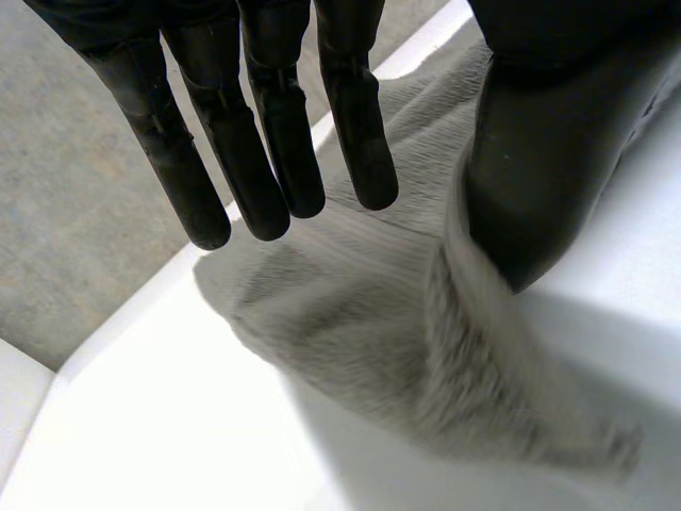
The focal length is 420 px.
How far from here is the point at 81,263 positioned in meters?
0.570

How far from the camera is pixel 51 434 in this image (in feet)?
1.367

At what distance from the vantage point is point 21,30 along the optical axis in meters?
0.494

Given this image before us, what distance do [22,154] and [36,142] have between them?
23 millimetres

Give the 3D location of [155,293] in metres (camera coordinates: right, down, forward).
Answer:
(-0.243, 0.045, 0.544)

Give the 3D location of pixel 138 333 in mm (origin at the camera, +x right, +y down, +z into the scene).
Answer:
(-230, 85, 472)

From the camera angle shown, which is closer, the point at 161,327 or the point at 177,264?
the point at 161,327

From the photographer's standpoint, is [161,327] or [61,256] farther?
[61,256]

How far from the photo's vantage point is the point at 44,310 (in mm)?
564

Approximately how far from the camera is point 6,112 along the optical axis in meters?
0.504

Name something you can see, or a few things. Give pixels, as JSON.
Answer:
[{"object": "towel", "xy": [371, 351]}]

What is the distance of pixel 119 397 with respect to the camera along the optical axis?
1.262ft

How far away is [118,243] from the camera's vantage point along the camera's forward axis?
0.584m

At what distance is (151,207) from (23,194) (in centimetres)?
15.0

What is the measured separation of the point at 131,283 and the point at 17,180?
0.188 metres

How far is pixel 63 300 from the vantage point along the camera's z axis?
571mm

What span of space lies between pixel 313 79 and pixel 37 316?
520 millimetres
